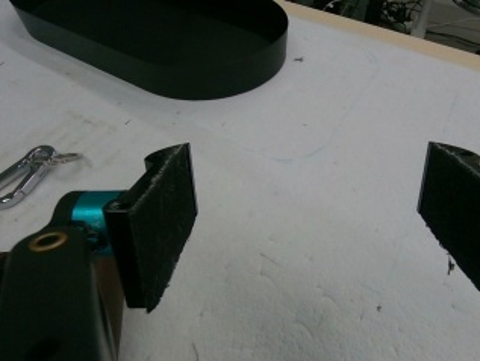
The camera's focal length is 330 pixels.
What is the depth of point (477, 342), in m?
0.15
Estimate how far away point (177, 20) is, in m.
0.35
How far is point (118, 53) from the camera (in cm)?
25.6
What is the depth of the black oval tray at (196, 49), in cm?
30.7
